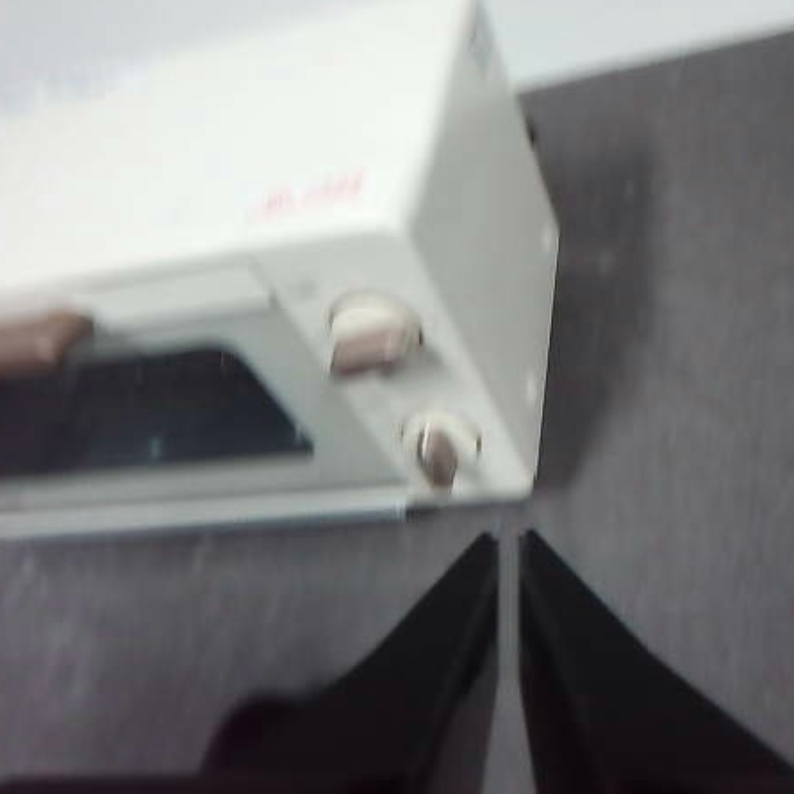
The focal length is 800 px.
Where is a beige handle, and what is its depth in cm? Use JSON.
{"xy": [33, 347], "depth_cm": 30.9}
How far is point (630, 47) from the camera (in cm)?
71.9
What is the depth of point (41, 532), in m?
0.48
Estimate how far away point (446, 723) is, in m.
0.07
